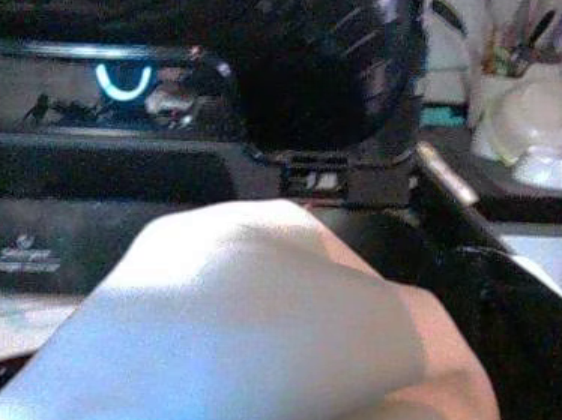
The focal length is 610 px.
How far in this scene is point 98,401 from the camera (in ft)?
0.199

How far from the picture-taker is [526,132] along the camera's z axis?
94.1cm

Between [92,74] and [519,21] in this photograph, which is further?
[519,21]

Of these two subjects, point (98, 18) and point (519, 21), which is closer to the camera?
point (98, 18)

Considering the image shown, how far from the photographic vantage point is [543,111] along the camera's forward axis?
3.235ft

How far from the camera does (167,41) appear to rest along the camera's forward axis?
0.365 m

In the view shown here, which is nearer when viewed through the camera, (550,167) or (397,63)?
(397,63)

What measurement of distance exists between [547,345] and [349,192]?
0.343 meters

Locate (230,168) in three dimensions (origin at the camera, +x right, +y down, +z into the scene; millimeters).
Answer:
(-32, -27, 400)

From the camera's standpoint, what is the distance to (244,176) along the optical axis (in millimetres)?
401

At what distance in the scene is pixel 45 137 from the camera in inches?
15.26

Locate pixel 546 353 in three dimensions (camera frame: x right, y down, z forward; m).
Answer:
(0.028, 0.015, 0.062)

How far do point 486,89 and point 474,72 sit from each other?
0.167 ft

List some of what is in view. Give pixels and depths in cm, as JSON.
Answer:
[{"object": "cloth", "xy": [254, 344], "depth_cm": 6.0}]

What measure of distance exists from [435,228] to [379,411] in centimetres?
35.0

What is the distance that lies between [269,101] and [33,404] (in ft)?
1.077

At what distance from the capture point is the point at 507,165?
958 millimetres

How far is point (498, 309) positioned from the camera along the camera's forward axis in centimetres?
6.9
